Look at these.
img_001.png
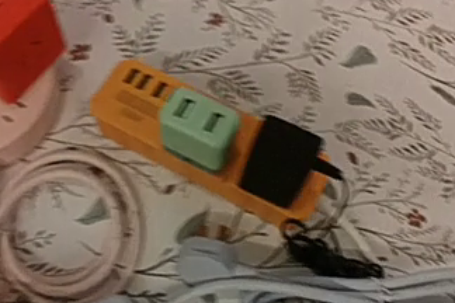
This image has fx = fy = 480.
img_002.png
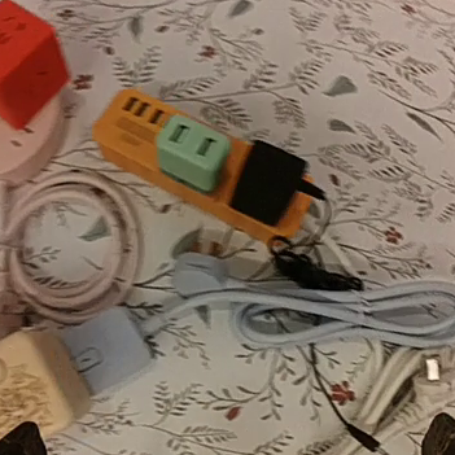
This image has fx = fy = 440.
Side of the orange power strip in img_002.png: left.
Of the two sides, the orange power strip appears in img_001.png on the left.
